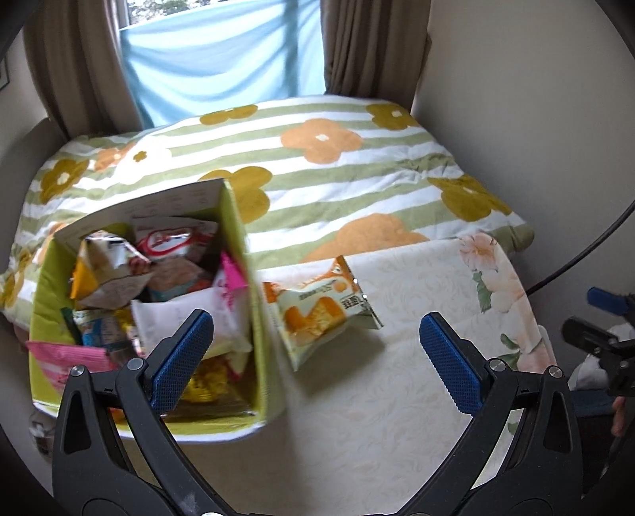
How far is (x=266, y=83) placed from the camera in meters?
1.046

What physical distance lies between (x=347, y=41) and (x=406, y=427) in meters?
1.315

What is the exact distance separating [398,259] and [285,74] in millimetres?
1182

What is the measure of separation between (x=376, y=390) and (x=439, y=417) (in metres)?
0.093

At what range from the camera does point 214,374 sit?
0.209m

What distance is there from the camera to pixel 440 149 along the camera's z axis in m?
0.789

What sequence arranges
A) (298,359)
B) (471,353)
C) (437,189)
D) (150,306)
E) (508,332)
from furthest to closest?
(437,189) > (508,332) > (298,359) > (150,306) > (471,353)

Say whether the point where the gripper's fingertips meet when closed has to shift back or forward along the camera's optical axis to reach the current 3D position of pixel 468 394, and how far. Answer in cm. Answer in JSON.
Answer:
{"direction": "back", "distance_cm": 7.2}

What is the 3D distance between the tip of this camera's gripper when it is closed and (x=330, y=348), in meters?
0.162

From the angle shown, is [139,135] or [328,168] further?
[139,135]

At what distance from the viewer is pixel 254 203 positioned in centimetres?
64.0

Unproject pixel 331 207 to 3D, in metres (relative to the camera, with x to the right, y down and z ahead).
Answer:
(0.037, -0.097, 0.638)

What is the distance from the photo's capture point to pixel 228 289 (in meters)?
0.222

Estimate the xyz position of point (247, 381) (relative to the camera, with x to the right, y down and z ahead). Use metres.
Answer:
(-0.073, 0.142, 0.217)

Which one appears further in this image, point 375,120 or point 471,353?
point 375,120

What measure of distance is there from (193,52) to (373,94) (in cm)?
96.4

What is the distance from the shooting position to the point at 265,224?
1.963 feet

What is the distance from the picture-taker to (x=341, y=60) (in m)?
0.931

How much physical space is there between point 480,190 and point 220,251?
733mm

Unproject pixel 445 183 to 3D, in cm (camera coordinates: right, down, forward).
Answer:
(38.3, -18.3, 65.0)

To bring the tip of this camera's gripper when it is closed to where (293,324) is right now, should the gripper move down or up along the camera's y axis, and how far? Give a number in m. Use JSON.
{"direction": "down", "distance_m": 0.043}

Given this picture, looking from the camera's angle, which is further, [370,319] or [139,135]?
[139,135]

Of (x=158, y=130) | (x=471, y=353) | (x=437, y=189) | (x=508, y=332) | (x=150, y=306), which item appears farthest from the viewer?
(x=158, y=130)

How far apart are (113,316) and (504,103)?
110.7cm

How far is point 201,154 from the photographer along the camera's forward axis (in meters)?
0.747

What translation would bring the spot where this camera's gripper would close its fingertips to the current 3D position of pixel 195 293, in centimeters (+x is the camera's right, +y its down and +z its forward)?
(-11.6, 1.3, 8.0)

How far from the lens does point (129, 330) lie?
0.178 metres
